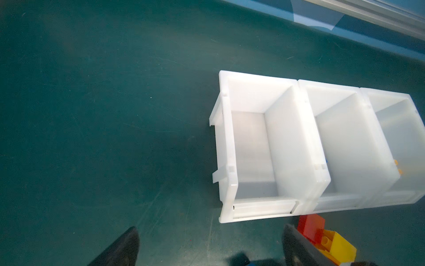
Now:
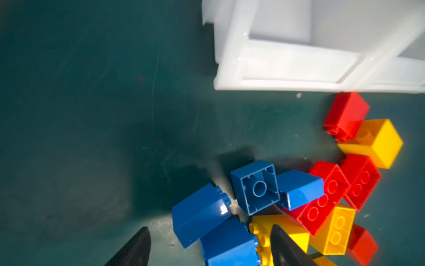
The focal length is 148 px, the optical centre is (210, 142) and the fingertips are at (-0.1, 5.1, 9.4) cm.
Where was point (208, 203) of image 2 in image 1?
out of view
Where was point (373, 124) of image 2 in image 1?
[329, 234]
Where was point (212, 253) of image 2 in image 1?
out of view
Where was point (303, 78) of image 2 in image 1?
[268, 213]
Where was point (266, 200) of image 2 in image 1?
out of view
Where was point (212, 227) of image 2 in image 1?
out of view
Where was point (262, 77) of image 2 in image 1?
[243, 216]
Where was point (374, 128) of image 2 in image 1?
[330, 237]
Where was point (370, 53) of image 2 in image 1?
[300, 200]
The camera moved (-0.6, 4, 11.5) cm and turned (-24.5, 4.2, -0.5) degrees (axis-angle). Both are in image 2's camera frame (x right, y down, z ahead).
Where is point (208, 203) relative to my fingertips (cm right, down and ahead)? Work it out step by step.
In image 1: out of view, so can't triangulate
Depth: about 10.5 cm
Right of the camera: about -0.1 cm
Down from the camera: about 4.0 cm
Offset = (right, down, depth) - fingertips = (-0.1, 4.0, 10.5) - (-0.1, 5.1, 9.4) = (0.0, -1.1, 1.1) cm
If I closed now, would that point be between the fingertips? maybe
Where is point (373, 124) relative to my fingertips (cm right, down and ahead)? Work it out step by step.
In image 1: (329, 234)
Lens distortion: small
Without the rotation = (329, 234) rotated by (24.5, -4.2, 0.5) degrees = (297, 160)
Shift in x = 297 - 373 = -76 px
Pixels from centre = 297 - 210 = 87 px
Depth = (focal length * move right - pixels from centre * move ahead) / shift = (148 * (-0.6) - 87 * 11.5) / (-76) = (-88.8 - 1000.5) / (-76) = -1089.3 / (-76) = 14.3 cm
Right of the camera = (x - centre x) * depth / focal length = (373 - 210) * 14.3 / 148 = 15.7 cm
Down from the camera = (y - centre y) * depth / focal length = (124 - 142) * 14.3 / 148 = -1.7 cm
Offset = (right, down, depth) - fingertips = (15.7, -1.7, 14.3) - (-0.1, 5.1, 9.4) = (15.8, -6.8, 4.9) cm
If I closed now, would that point be between the fingertips? no
